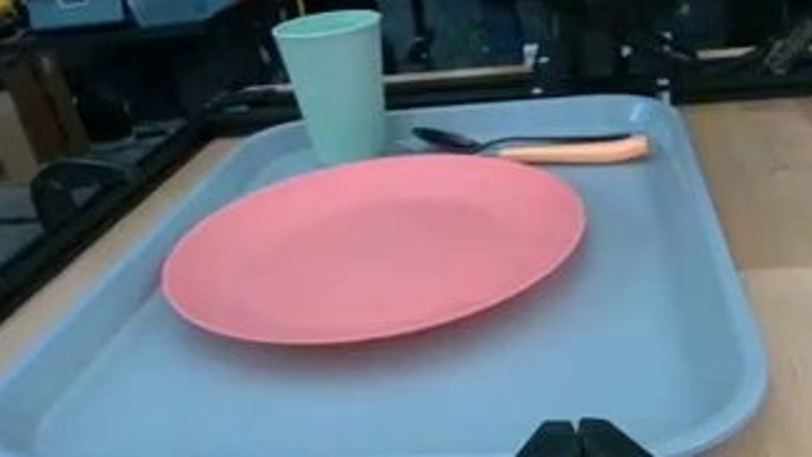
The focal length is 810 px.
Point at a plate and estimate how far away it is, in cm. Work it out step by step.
Position in the image: (381, 245)
Endpoints: (166, 291), (583, 208)
Size in the image = √((583 − 166)² + (291 − 208)²) = 425 px
True size ≈ 23.9 cm
Depth = focal length × true size ÷ size in the image = 810 × 23.9 ÷ 425 = 45.6 cm
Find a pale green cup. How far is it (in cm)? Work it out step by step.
Position in the image: (331, 48)
Endpoints: (296, 93), (380, 80)
Size in the image = √((380 − 296)² + (93 − 80)²) = 85 px
True size ≈ 6.4 cm
Depth = focal length × true size ÷ size in the image = 810 × 6.4 ÷ 85 = 61.0 cm
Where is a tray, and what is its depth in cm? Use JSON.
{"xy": [136, 398], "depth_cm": 39.3}
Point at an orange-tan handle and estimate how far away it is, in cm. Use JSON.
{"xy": [598, 153], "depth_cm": 58.8}
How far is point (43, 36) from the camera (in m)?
1.82
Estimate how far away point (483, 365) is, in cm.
38.8
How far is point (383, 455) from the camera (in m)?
0.31
